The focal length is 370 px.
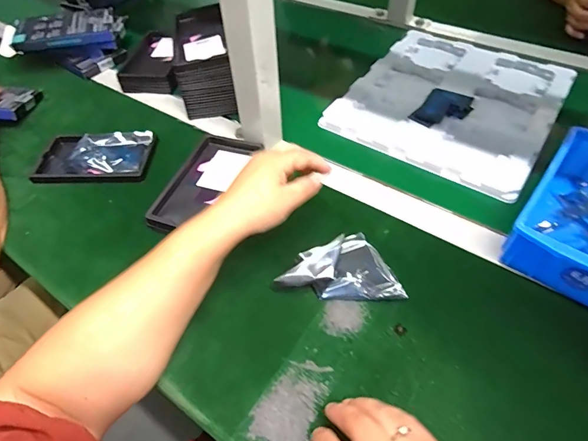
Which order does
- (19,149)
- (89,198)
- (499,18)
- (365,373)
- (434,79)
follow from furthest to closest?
(499,18) > (434,79) > (19,149) > (89,198) > (365,373)

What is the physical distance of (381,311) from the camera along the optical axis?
0.378 meters

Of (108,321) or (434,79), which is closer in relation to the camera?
(108,321)

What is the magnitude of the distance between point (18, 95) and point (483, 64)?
2.547 ft

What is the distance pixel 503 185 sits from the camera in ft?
1.542

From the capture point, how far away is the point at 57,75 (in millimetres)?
686

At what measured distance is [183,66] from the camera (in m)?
0.514

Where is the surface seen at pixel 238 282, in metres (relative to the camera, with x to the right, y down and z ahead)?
(-0.059, 0.066, 0.393)

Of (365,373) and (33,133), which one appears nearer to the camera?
(365,373)

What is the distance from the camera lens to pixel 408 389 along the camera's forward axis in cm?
33.2

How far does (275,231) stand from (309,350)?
0.132 meters

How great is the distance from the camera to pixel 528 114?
554mm

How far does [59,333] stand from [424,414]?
307 mm

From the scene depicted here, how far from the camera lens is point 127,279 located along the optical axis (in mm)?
317

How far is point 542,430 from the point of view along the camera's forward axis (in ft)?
1.038

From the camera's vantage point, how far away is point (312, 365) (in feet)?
1.134

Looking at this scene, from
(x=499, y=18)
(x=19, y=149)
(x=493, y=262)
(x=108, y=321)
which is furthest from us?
(x=499, y=18)

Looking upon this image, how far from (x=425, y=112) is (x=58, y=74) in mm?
659

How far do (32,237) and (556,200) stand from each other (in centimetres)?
63.7

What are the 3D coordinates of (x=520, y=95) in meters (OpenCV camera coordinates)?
(0.343, -0.190, 0.584)

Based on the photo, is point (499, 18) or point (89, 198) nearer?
point (89, 198)

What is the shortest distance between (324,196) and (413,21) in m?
0.533

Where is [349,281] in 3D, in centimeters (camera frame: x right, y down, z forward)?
(5.7, 6.4, 39.5)
